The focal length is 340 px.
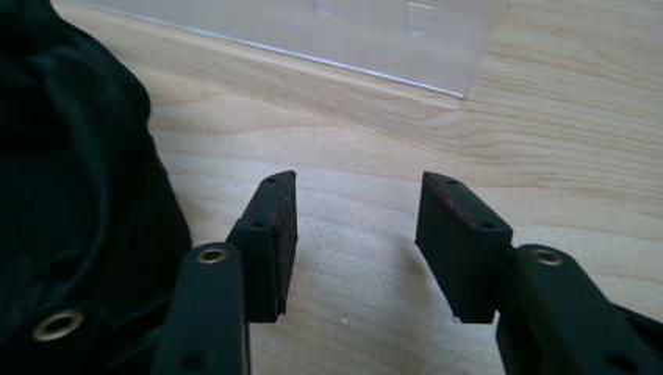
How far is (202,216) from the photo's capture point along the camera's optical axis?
0.428 ft

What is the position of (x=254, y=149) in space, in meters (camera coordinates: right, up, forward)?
(-0.033, 0.016, 0.146)

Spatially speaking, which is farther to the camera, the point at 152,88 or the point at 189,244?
the point at 152,88

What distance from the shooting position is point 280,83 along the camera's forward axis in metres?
0.166

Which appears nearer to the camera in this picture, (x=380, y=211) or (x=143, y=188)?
(x=143, y=188)

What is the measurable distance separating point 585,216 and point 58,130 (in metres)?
0.177

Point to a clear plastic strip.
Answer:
(313, 30)

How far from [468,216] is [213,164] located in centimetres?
10.6

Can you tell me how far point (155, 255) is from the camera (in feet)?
0.305

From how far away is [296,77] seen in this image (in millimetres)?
167

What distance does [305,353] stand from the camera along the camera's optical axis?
0.349 ft

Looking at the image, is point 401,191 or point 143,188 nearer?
point 143,188

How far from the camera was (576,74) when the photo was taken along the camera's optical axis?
16.8cm

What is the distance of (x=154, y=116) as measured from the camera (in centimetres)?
15.6

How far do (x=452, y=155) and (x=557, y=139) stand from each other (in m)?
0.049

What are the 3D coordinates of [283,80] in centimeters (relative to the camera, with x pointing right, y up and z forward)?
(-2.3, 5.2, 16.6)

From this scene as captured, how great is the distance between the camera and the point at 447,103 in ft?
0.519

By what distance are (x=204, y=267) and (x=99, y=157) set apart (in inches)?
1.82
